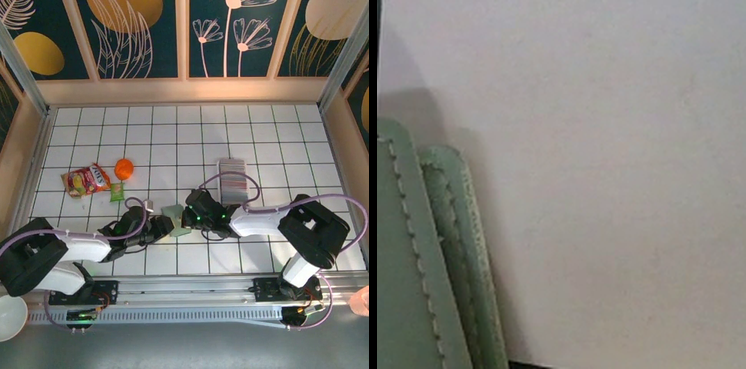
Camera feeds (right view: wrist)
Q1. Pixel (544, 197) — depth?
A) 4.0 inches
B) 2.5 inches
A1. A

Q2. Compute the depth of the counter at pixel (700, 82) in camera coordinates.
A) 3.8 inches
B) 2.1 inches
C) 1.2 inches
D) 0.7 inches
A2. A

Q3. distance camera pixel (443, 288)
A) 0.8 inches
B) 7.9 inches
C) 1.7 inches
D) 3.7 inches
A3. D

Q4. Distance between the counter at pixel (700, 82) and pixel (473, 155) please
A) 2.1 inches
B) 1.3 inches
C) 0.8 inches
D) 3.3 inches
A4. B

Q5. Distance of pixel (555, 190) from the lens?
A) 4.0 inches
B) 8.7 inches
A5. A

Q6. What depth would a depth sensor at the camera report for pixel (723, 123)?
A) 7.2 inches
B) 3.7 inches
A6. B

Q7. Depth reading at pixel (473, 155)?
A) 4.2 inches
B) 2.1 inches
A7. A

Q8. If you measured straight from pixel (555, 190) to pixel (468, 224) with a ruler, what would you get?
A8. 0.5 inches

